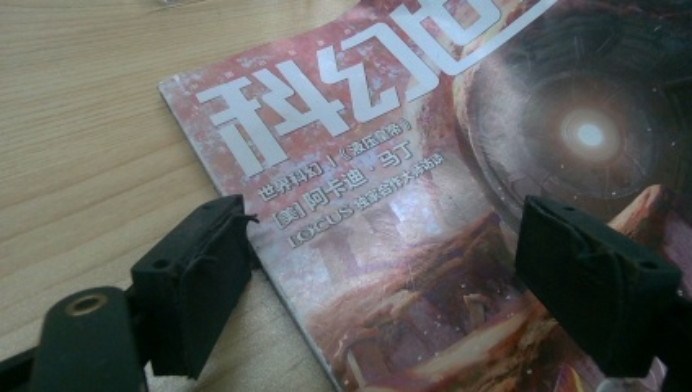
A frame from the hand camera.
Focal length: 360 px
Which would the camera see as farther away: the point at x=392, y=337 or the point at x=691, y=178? The point at x=691, y=178
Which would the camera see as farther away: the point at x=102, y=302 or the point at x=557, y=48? The point at x=557, y=48
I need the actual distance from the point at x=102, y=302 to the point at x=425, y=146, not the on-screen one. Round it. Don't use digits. Four inches
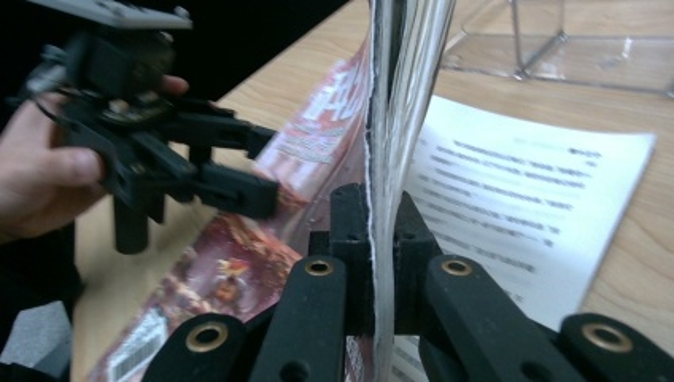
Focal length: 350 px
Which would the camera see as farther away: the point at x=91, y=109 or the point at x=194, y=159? The point at x=194, y=159
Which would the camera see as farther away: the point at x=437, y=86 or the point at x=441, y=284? The point at x=437, y=86
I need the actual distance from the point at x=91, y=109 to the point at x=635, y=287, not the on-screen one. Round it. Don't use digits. Eleven inches
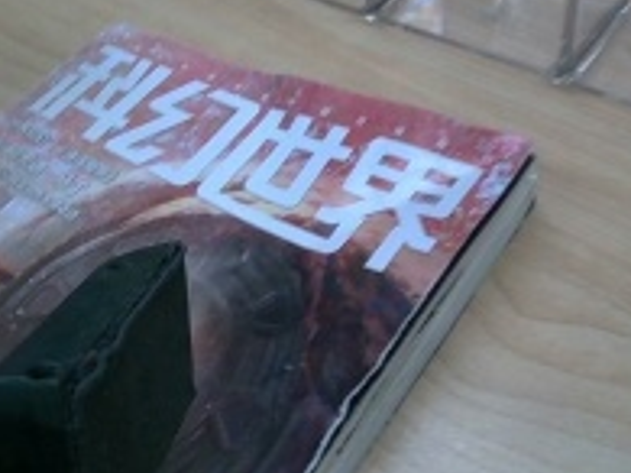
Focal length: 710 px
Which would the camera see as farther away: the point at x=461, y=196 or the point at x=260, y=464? The point at x=461, y=196
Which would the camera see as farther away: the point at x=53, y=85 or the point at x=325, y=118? The point at x=53, y=85
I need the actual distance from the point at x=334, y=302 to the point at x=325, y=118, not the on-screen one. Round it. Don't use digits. Three inches
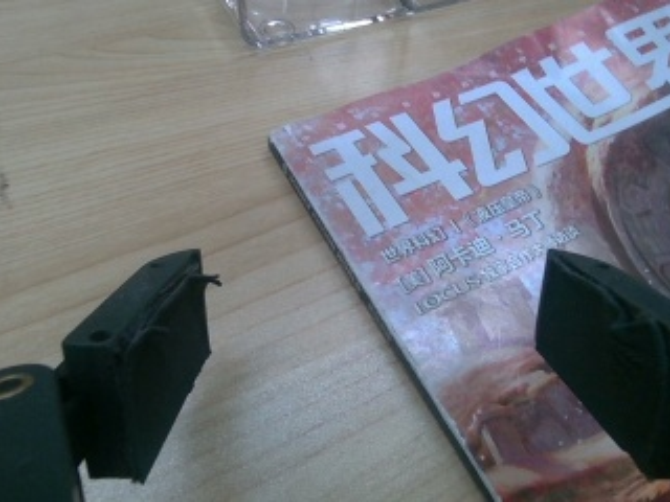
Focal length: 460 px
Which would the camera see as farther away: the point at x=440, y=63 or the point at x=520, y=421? The point at x=440, y=63
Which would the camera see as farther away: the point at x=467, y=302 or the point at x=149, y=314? The point at x=467, y=302
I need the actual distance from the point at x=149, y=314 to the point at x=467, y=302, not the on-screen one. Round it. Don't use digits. Three inches
